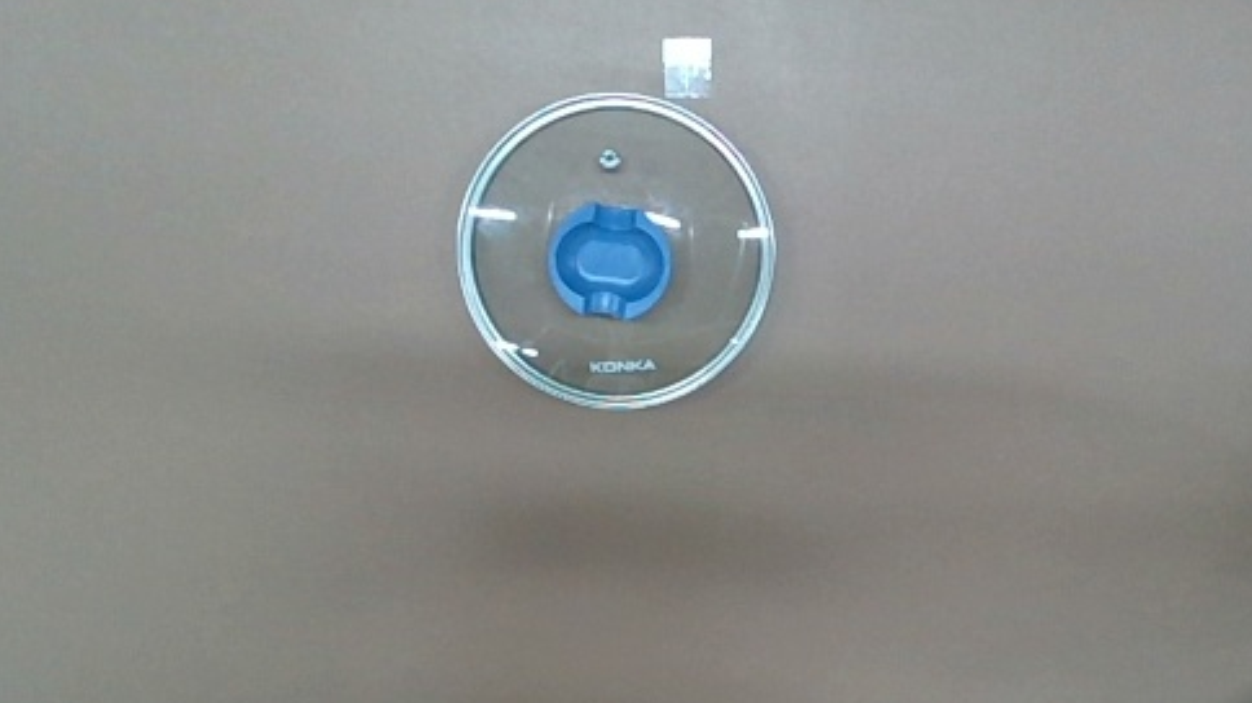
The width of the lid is 17.2 cm.
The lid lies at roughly 50.1 cm from the camera.
